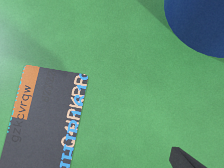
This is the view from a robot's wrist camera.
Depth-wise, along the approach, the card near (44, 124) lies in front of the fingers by 6.5 centimeters.
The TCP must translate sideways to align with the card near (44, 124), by 3.0 centimeters to the left.
